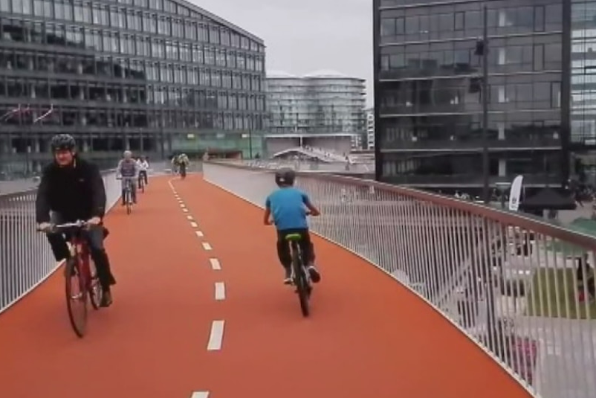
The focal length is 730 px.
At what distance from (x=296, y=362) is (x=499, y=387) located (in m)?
1.79

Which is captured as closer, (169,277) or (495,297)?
(495,297)

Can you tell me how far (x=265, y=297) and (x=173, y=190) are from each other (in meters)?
28.9

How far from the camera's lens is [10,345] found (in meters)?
7.35

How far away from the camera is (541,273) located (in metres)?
5.11

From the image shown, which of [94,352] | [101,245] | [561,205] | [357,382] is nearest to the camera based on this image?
[357,382]

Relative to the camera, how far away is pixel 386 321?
7982 millimetres

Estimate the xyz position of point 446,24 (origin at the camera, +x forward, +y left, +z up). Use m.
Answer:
(58.67, -11.86, 13.96)

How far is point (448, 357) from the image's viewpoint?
6535mm

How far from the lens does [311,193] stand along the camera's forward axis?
60.0ft

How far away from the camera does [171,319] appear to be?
827 centimetres

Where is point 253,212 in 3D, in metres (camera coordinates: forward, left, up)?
(22.55, 1.38, -0.41)

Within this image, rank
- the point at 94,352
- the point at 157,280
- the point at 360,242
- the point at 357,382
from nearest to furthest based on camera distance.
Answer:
the point at 357,382 → the point at 94,352 → the point at 157,280 → the point at 360,242

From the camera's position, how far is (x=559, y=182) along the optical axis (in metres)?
53.3

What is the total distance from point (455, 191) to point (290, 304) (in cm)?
4812

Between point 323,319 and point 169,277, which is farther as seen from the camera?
point 169,277

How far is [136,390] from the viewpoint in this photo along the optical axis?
5.86 metres

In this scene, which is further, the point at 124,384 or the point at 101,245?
the point at 101,245

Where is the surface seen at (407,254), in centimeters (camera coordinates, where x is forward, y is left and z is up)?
(1009, -151, -77)

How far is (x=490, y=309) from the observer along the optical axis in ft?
21.3

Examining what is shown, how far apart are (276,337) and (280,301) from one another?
5.60 ft

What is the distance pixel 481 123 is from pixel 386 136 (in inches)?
331

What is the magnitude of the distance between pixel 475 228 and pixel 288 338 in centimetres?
216
